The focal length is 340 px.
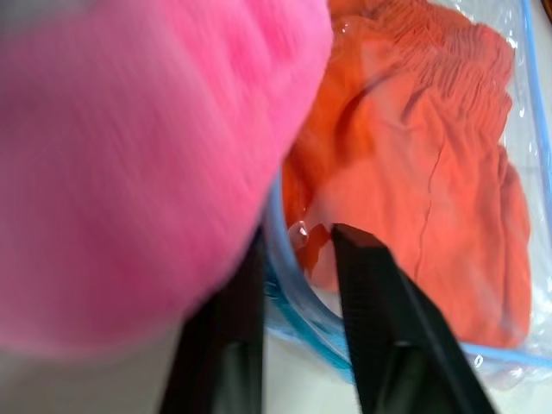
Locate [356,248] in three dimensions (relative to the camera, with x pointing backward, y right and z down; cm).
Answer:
(-7.7, 1.9, 0.9)

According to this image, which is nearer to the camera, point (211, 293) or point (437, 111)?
point (211, 293)

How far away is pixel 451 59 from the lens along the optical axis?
0.560 feet

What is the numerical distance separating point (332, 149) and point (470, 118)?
0.305ft

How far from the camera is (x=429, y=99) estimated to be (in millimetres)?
152

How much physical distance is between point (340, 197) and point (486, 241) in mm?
78

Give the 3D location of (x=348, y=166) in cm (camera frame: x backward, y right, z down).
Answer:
(-11.5, 2.6, -1.3)

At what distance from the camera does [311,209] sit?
105 mm

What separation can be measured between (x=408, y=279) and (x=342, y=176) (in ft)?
0.158

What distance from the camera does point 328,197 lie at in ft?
0.354

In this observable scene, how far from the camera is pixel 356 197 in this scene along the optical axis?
4.49 inches

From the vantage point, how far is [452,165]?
0.148 meters

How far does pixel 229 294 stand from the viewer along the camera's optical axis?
6.2cm

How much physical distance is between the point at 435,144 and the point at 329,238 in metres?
0.076

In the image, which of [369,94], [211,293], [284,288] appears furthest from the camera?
[369,94]

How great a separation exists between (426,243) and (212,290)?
95mm

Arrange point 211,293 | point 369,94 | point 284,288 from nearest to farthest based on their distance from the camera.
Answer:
point 211,293 → point 284,288 → point 369,94

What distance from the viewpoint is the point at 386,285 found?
0.070 metres

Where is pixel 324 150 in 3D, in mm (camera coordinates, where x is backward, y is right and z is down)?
(-111, 17, -18)

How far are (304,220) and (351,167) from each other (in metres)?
0.027

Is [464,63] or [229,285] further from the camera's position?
[464,63]

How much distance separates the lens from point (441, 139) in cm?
14.8

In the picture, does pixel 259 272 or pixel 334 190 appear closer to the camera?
pixel 259 272
